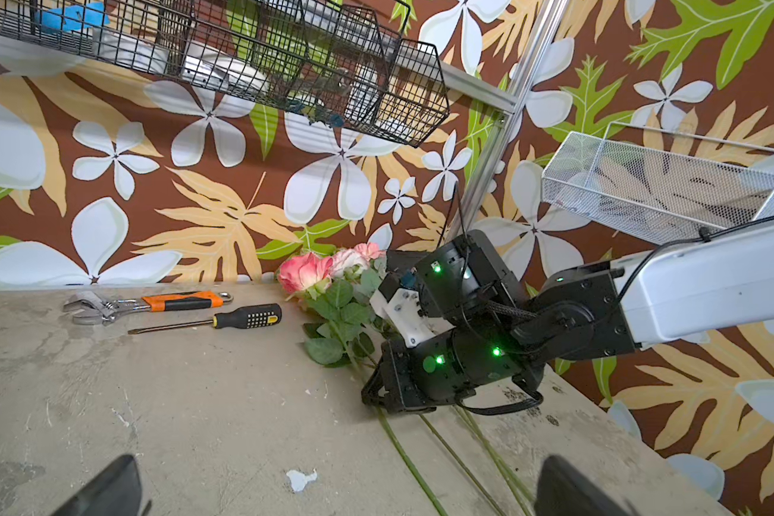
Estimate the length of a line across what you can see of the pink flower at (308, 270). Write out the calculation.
Physical size ≈ 8.1 cm
Opposite edges: (279, 279), (332, 264)
Size in pixels = sqrt((332 - 279)^2 + (279 - 264)^2) = 55 px
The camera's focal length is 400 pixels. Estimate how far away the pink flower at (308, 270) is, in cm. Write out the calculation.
Depth = focal length * physical size / size in pixels = 400 * 8.1 / 55 = 58.9 cm
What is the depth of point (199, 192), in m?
0.582
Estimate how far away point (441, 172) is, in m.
0.843
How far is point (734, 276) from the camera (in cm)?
25.4
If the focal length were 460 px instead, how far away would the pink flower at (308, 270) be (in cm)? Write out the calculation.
Depth = focal length * physical size / size in pixels = 460 * 8.1 / 55 = 67.7 cm
